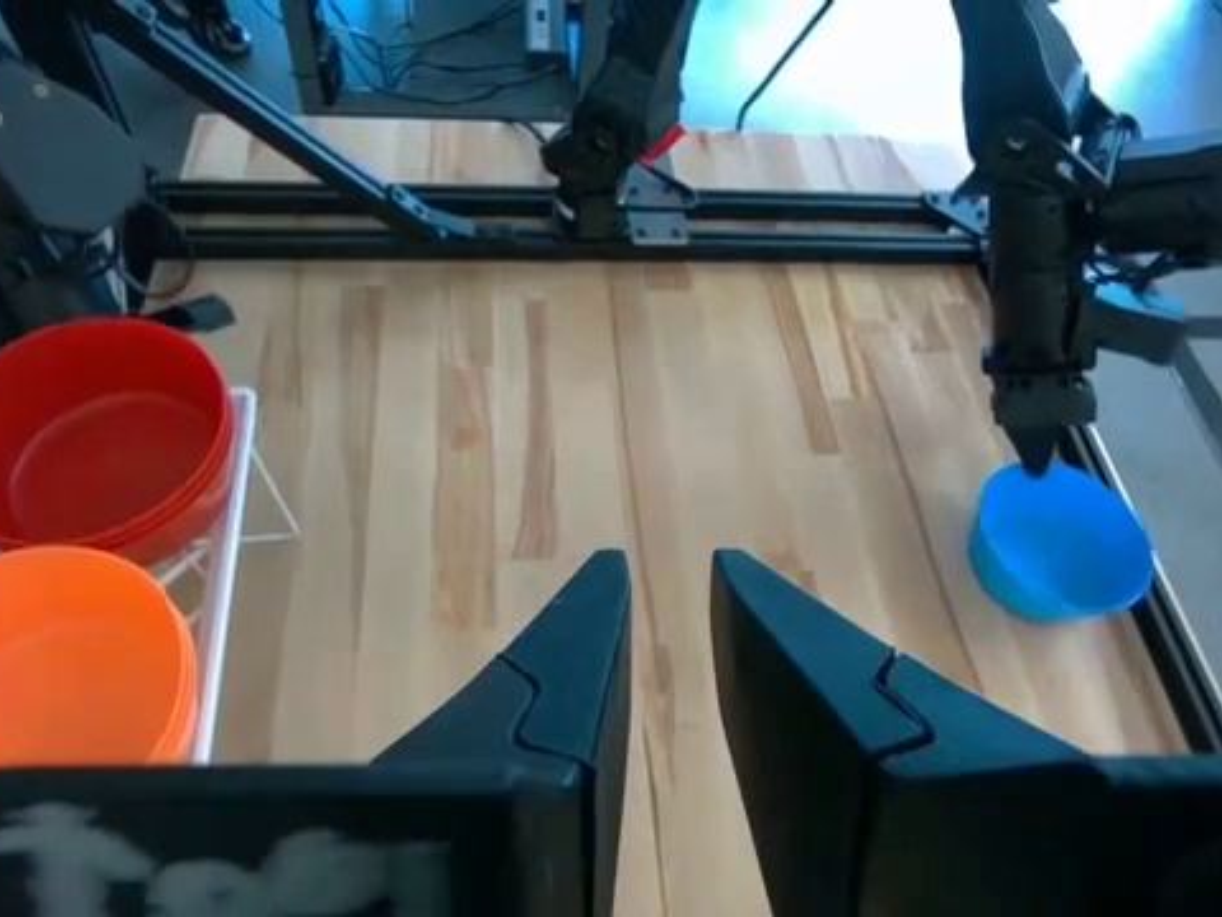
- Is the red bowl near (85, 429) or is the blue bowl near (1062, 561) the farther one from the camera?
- the blue bowl
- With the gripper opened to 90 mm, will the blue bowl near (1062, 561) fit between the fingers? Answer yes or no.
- no
